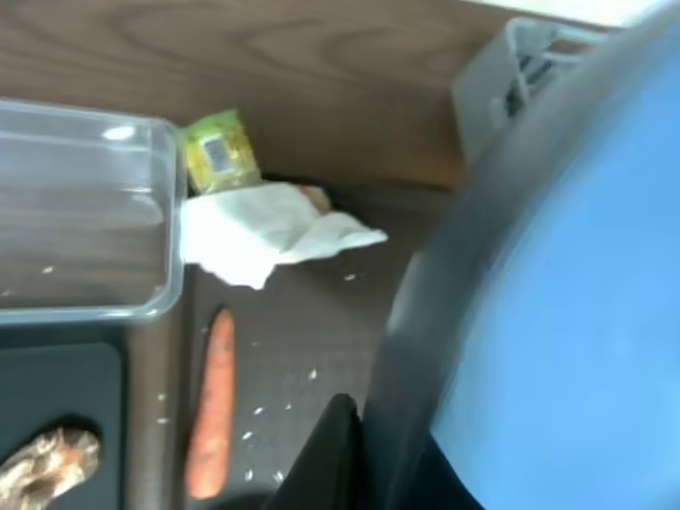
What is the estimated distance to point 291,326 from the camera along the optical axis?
0.396 metres

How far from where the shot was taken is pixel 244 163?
0.381 metres

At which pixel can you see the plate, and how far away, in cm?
[597,285], 11.7 cm

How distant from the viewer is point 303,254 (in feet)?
1.312

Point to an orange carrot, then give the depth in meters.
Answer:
[211, 404], 0.344 meters

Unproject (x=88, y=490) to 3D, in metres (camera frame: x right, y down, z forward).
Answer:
(-0.172, 0.162, 0.326)

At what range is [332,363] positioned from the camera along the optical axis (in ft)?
1.304

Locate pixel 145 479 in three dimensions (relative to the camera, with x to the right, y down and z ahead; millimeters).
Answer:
(-139, 161, 339)

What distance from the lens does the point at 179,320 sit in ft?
1.224

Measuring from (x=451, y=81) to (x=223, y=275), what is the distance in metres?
0.347

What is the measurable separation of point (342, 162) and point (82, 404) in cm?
29.6

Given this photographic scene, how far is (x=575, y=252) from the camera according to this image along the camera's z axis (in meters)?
0.113

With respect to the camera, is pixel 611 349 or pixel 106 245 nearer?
pixel 611 349

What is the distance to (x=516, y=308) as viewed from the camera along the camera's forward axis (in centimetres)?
11.6

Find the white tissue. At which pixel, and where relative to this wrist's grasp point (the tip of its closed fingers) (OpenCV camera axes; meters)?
[272, 234], offset (-0.060, -0.051, 0.285)

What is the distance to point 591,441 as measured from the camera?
0.131 meters

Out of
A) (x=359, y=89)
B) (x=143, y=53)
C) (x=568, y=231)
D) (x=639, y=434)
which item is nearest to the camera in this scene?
(x=568, y=231)

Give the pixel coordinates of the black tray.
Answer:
(2, 397)

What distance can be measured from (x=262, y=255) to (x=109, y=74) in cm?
21.4

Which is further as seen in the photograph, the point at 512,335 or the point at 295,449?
the point at 295,449

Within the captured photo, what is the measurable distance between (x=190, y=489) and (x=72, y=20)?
0.402 meters
